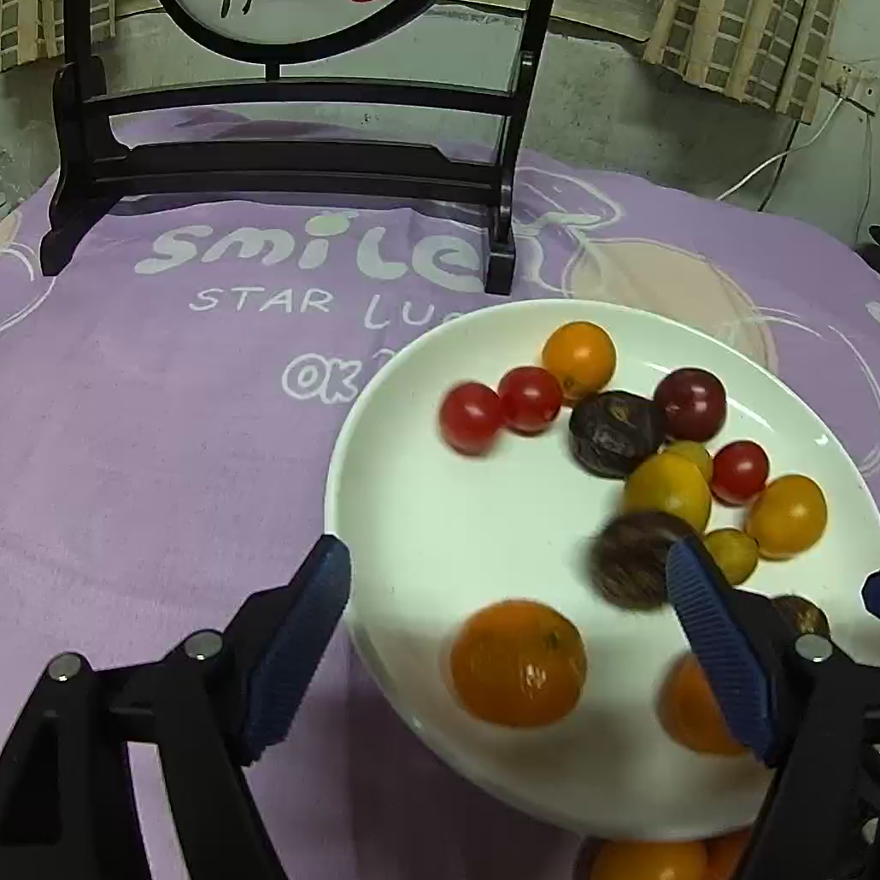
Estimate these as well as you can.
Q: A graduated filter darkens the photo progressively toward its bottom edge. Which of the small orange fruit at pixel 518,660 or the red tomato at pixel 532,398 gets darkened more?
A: the small orange fruit
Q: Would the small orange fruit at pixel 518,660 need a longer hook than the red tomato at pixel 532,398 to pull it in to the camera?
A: no
